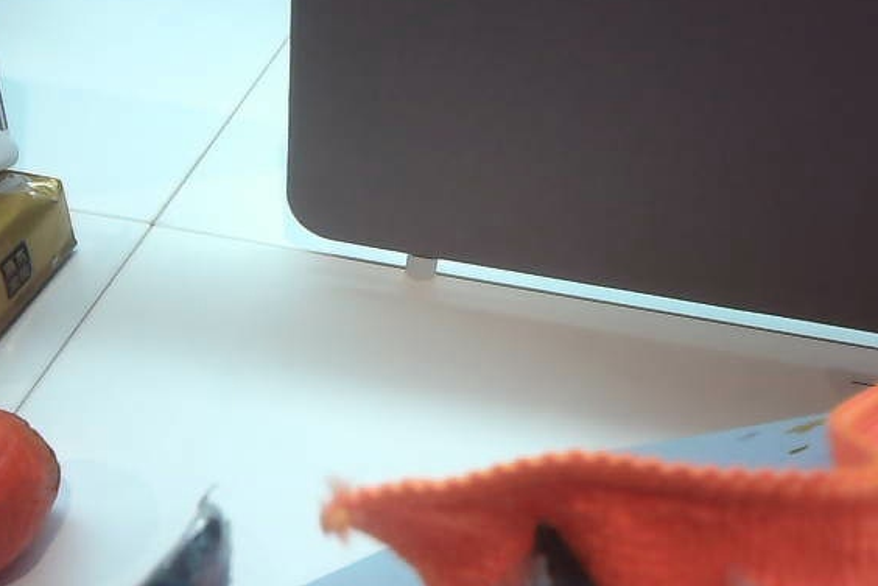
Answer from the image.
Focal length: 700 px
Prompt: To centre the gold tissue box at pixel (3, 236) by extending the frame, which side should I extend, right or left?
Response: left

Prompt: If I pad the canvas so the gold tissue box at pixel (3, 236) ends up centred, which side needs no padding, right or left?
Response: right

